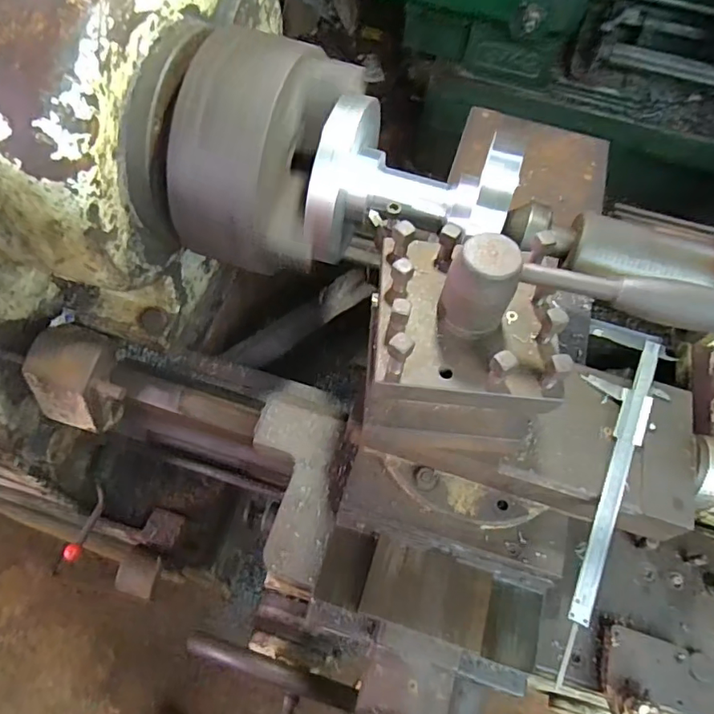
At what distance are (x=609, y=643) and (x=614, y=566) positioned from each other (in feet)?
0.256

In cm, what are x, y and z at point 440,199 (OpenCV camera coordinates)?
(8.1, -15.3, 52.4)

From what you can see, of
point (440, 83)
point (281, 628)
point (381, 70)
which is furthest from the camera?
point (381, 70)

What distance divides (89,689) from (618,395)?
1.360 meters

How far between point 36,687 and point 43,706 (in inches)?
1.92

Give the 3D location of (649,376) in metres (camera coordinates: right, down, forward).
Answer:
(0.288, 0.019, 0.530)

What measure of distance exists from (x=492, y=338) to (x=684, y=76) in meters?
1.675

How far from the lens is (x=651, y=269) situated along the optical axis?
0.487 meters

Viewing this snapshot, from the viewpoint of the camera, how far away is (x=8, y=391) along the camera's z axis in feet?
2.267

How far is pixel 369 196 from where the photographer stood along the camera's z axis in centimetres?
52.3

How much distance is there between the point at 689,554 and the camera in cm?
56.6

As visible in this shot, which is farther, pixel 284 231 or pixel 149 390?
pixel 149 390

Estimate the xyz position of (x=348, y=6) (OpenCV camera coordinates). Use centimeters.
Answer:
(-3.9, -161.8, 248.5)

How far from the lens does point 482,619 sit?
50.8 centimetres

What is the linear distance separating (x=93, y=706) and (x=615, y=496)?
131.5cm

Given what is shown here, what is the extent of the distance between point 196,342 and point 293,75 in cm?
42.6

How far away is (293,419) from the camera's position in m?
0.616

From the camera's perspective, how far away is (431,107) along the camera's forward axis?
5.960 ft

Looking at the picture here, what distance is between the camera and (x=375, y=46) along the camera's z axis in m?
2.474

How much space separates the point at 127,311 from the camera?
69.3cm

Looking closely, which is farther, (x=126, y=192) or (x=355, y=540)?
(x=355, y=540)

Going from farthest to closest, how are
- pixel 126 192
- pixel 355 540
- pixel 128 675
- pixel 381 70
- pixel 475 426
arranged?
pixel 381 70 → pixel 128 675 → pixel 355 540 → pixel 126 192 → pixel 475 426

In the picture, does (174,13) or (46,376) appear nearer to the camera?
(174,13)
